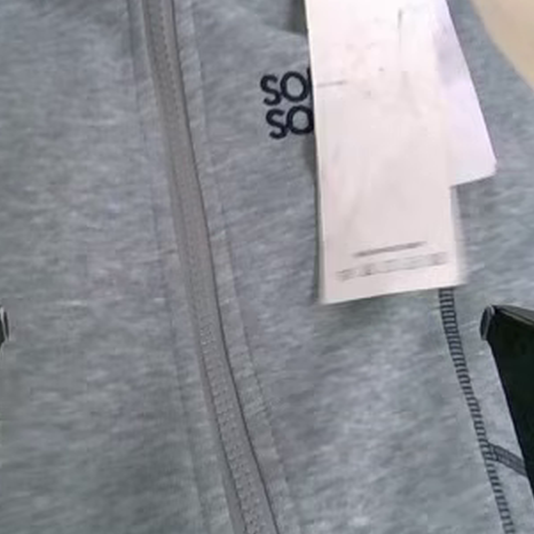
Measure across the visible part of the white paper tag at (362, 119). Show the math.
True span: about 5.0 cm
Endpoints: (316, 123), (447, 112)
Span in the image = sqrt((447 - 316)^2 + (123 - 112)^2) = 131 px
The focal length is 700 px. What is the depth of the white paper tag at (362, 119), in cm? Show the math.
Distance from the camera = focal length * true span / span in the image = 700 * 5.0 / 131 = 26.7 cm
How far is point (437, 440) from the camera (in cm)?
21.3
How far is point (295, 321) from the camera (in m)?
0.226
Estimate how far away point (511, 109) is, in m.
0.285
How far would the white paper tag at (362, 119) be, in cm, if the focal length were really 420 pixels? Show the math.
Distance from the camera = focal length * true span / span in the image = 420 * 5.0 / 131 = 16.0 cm
